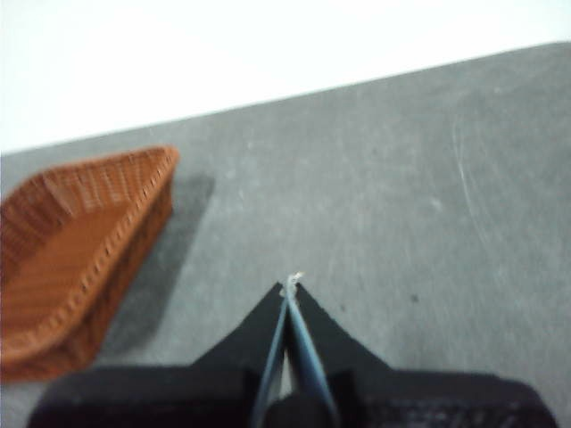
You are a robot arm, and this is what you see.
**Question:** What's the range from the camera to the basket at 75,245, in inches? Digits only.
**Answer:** 17.4

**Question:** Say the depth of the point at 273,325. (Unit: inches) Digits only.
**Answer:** 3.8

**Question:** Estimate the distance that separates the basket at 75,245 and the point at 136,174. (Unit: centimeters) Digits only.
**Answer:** 10.4

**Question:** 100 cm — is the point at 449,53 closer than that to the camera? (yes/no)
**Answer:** Yes.

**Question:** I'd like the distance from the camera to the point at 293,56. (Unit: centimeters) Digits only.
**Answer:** 70.7

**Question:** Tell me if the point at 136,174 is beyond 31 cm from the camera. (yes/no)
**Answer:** Yes.

